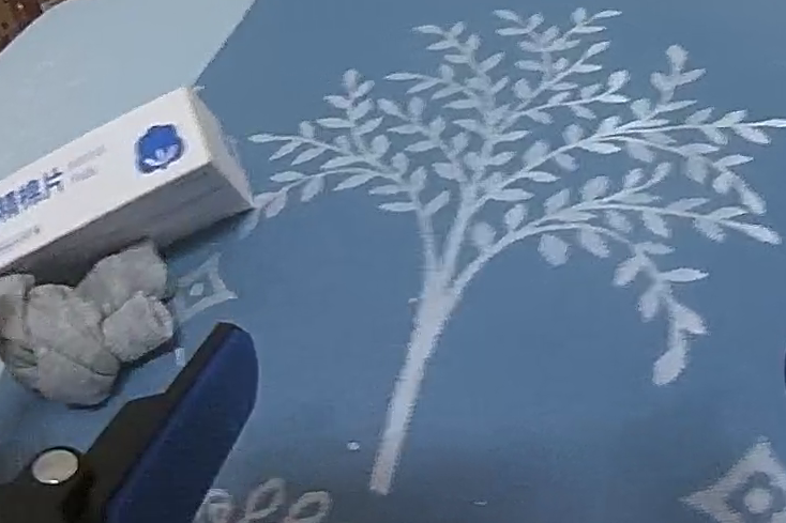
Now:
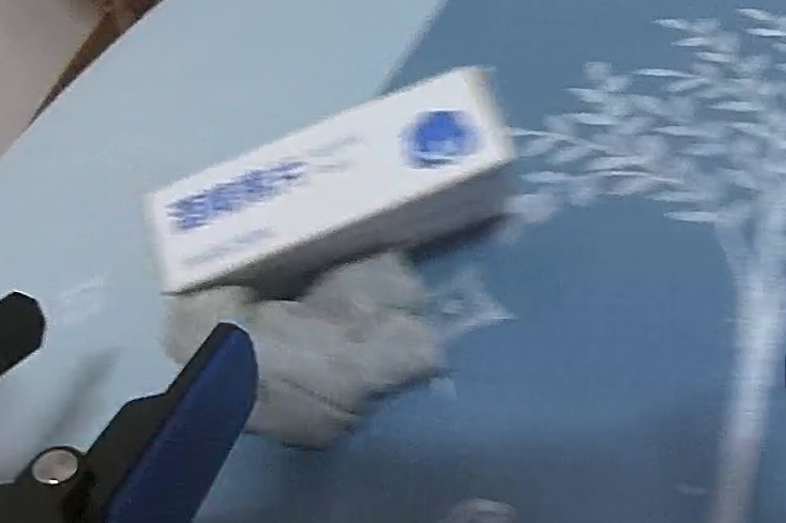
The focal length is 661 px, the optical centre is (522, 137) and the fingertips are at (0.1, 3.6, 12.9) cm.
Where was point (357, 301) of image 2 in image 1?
[112, 285]
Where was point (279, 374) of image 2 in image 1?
[45, 342]
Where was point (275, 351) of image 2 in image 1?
[40, 323]
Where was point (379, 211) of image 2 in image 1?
[113, 210]
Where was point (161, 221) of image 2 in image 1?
out of view
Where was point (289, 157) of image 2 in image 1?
[55, 167]
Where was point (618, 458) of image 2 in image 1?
[302, 416]
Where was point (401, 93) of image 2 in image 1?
[140, 109]
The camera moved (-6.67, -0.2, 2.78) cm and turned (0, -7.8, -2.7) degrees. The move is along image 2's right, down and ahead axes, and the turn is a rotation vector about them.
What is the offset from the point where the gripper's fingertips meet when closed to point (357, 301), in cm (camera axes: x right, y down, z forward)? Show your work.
In image 1: (112, 285)
Lens distortion: too large to triangulate
Estimated depth ≈ 17.0 cm
Right of the camera ≈ -4.4 cm
Down from the camera ≈ 4.4 cm
Offset = (right, down, depth) - fingertips = (-4.4, 4.4, 17.0) - (0.1, 3.6, 12.9) = (-4.5, 0.8, 4.1) cm
Between the fingers? no
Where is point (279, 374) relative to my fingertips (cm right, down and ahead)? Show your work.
In image 1: (45, 342)
Lens distortion: too large to triangulate
Estimated depth ≈ 14.4 cm
Right of the camera ≈ -5.8 cm
Down from the camera ≈ 5.7 cm
Offset = (right, down, depth) - fingertips = (-5.8, 5.7, 14.4) - (0.1, 3.6, 12.9) = (-5.9, 2.1, 1.5) cm
Between the fingers? no
